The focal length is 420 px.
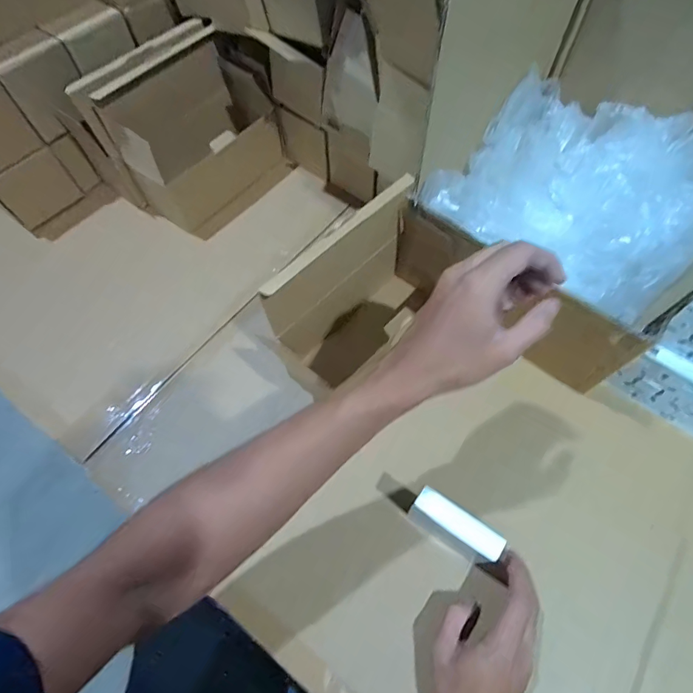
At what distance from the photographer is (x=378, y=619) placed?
0.431 meters

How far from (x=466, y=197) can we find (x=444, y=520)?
353 millimetres

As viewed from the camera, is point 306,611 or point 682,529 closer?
point 306,611

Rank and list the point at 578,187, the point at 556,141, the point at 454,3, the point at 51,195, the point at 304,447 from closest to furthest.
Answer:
1. the point at 304,447
2. the point at 454,3
3. the point at 578,187
4. the point at 556,141
5. the point at 51,195

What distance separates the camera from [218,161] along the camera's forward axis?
0.625 metres

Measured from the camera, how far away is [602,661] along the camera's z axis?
0.415m

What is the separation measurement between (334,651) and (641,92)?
737 mm

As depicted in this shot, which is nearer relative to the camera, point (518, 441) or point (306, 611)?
point (306, 611)

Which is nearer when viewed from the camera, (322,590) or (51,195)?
(322,590)

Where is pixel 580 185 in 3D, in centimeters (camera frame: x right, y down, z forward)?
(26.4, -18.1, 46.3)

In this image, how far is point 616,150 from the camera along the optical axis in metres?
0.477

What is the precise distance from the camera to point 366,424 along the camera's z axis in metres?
0.306

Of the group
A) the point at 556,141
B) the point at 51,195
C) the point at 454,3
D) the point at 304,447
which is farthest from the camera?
the point at 51,195

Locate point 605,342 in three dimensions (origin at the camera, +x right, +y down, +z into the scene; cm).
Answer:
(27.1, -0.4, 42.8)

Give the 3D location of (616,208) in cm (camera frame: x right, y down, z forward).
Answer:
(28.2, -14.4, 42.7)

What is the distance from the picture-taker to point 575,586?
452mm

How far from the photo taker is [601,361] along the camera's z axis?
1.475 feet

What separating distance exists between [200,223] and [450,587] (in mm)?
610

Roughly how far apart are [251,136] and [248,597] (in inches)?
24.04

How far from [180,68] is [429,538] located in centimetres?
68.1

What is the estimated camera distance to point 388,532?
454 mm

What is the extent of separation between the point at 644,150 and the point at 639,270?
0.469ft

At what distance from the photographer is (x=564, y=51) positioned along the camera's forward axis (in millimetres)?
522
